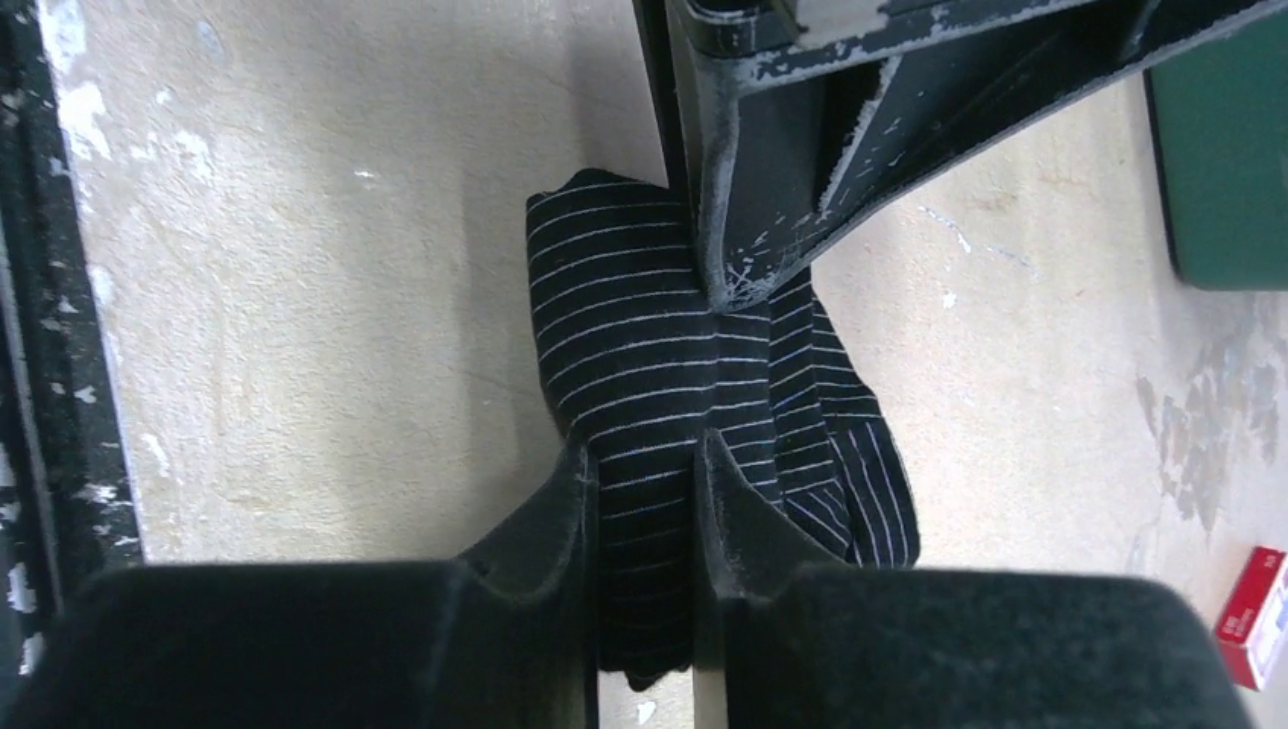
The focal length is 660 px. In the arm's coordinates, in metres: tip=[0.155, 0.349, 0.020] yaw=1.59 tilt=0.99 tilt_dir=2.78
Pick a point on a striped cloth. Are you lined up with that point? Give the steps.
Striped cloth: at (664, 371)
Where the gripper would land if it went straight down: (613, 435)
Error right in the picture ≈ -0.007 m (measured parallel to the ground, though from here the point appears right of the landing spot)
Error up in the picture ≈ 0.016 m
Picture right, in the arm's axes = (cos(yaw), sin(yaw)) = (cos(1.59), sin(1.59)) = (-0.019, 1.000)
Picture up, in the arm's axes = (-sin(yaw), cos(yaw)) = (-1.000, -0.019)
Move = error right * picture right + error up * picture up = -0.007 * (-0.019, 1.000) + 0.016 * (-1.000, -0.019) = (-0.016, -0.007) m
Goal = tip + move = (0.155, 0.349) + (-0.016, -0.007) = (0.139, 0.342) m
Length of the move = sqrt((-0.016)^2 + (-0.007)^2) = 0.017 m
Lined up (within 0.02 m)? 0.017 < 0.02, so yes
